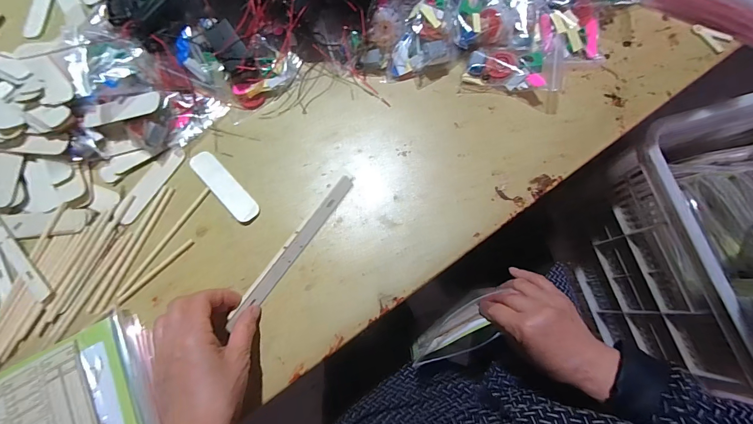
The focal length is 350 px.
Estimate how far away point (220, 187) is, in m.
0.400
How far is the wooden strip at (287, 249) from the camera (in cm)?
37.4
